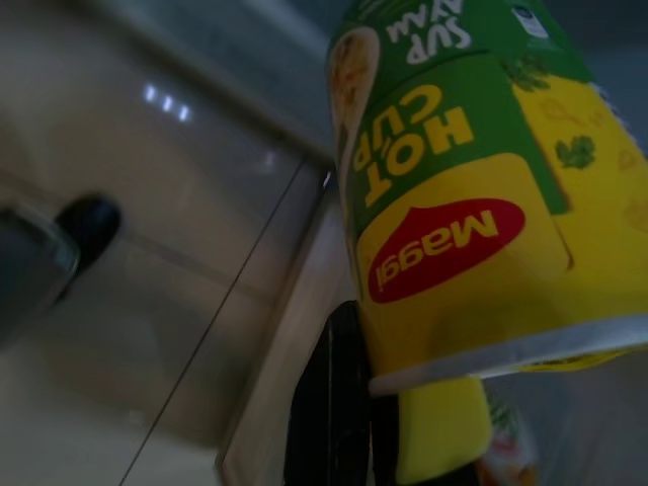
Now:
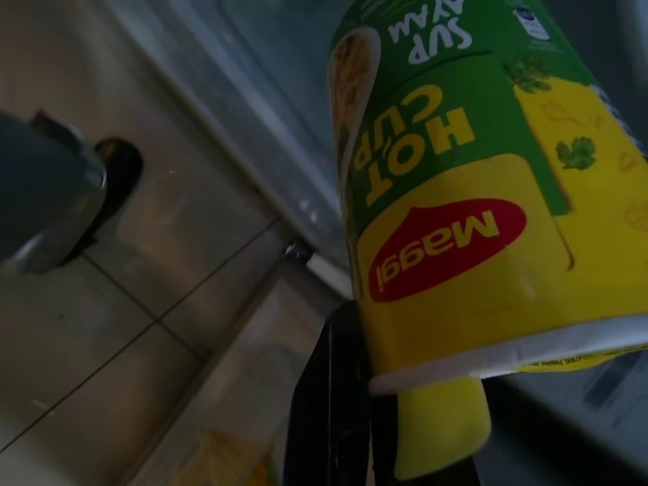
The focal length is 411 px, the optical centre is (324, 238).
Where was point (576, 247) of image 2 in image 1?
on the gripper
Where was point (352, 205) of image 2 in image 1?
on the gripper
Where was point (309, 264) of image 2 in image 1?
hidden
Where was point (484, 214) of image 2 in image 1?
on the gripper
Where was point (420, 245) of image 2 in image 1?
on the gripper
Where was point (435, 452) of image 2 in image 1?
on the gripper
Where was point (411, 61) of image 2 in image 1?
on the gripper
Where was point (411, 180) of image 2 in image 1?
on the gripper
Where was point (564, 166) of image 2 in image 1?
on the gripper
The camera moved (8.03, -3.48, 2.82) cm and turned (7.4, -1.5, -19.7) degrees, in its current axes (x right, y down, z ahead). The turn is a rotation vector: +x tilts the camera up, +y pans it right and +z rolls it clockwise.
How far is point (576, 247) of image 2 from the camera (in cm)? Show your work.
In image 1: it moves with the camera, so can't triangulate
Estimated depth ≈ 6.1 cm
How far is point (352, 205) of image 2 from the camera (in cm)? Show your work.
In image 1: it moves with the camera, so can't triangulate
Estimated depth ≈ 9.0 cm
